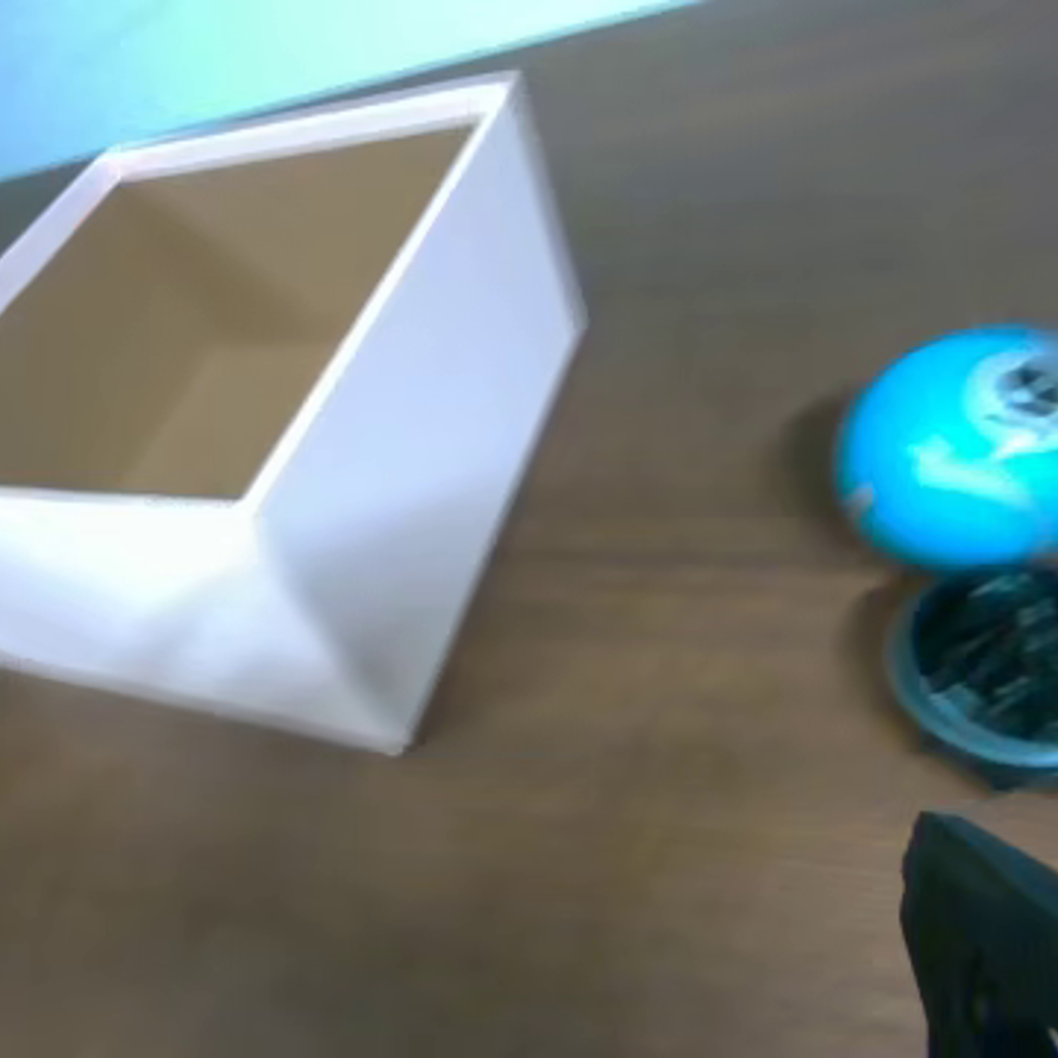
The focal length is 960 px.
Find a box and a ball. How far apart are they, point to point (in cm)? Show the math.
Box: pixel (177, 468), depth ≈ 41.3 cm
Ball: pixel (985, 436), depth ≈ 21.3 cm
Gap across the image ≈ 22.7 cm
Depth gap = 41.3 − 21.3 = 20.0 cm
Straight-line distance = √(gap across the image² + depth gap²) = √(22.7² + 20.0²) = 30.3 cm
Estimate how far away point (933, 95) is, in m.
0.397
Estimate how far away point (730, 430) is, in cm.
31.4
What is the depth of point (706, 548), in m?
0.287
